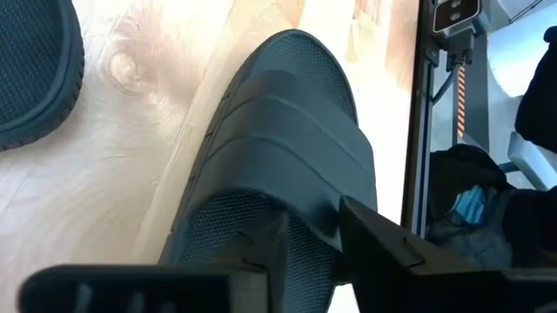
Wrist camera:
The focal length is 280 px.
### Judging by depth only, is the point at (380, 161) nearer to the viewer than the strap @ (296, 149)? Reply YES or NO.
NO

